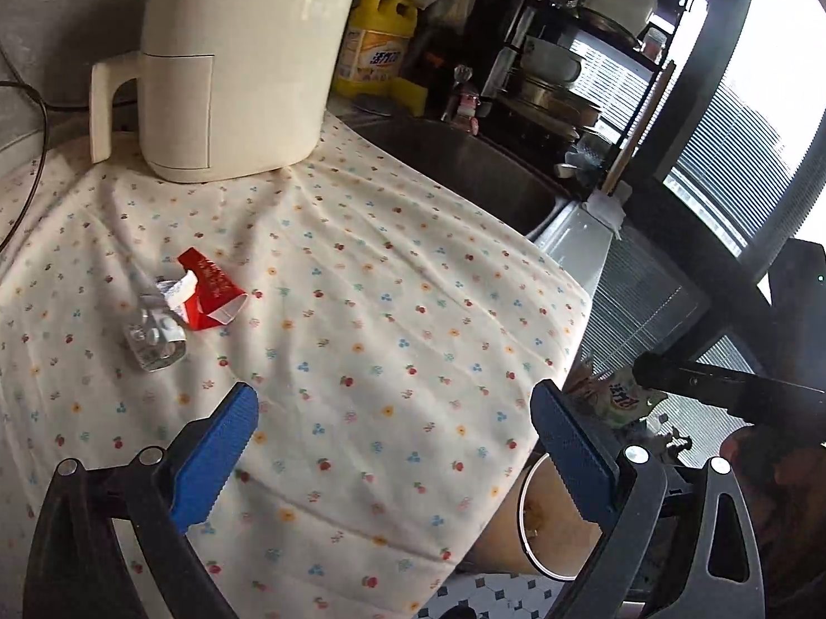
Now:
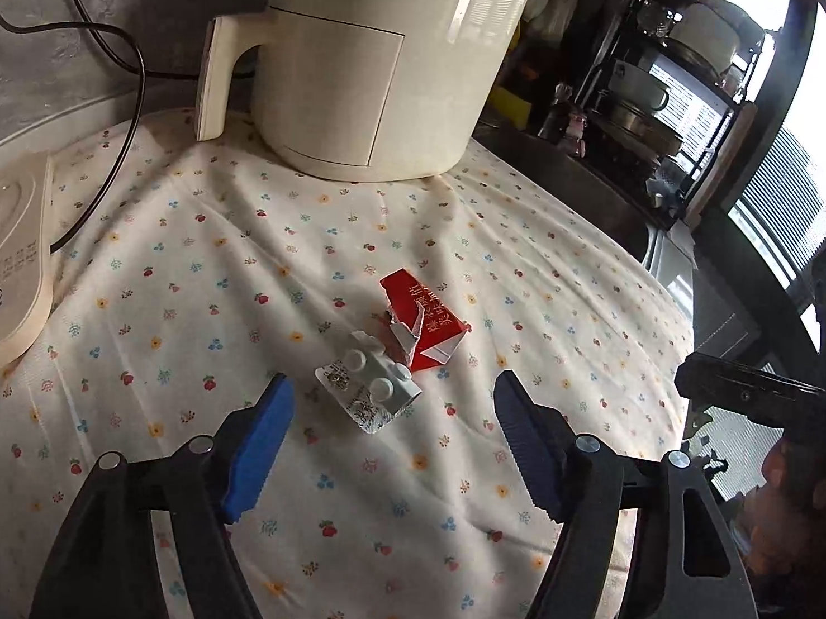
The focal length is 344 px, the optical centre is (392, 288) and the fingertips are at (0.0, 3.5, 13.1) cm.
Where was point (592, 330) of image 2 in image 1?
[418, 298]
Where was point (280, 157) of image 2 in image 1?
[150, 169]
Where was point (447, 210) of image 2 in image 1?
[278, 197]
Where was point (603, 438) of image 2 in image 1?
[396, 406]
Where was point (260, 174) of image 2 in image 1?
[131, 185]
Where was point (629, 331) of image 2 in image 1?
[477, 299]
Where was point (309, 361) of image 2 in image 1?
[126, 321]
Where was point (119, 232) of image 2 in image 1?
[33, 240]
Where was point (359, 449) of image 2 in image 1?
[145, 384]
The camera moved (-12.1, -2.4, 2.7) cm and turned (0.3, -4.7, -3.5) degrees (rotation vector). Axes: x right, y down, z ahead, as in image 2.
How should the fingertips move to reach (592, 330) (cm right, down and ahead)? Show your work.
In image 1: (418, 298)
Lens distortion: too large to triangulate
Depth by eye ≈ 24.6 cm
Right of the camera ≈ 16.4 cm
Down from the camera ≈ 3.5 cm
From the fingertips = (right, down, depth) - fingertips = (16.4, 3.5, 24.6) - (0.0, 3.5, 13.1) = (16.4, 0.0, 11.5) cm
Between the fingers? no
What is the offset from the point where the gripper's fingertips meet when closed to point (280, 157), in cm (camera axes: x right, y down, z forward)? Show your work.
In image 1: (150, 169)
Lens distortion: too large to triangulate
Depth by eye ≈ 26.5 cm
Right of the camera ≈ -9.4 cm
Down from the camera ≈ -11.0 cm
From the fingertips = (right, down, depth) - fingertips = (-9.4, -11.0, 26.5) - (0.0, 3.5, 13.1) = (-9.4, -14.5, 13.4) cm
Between the fingers? no
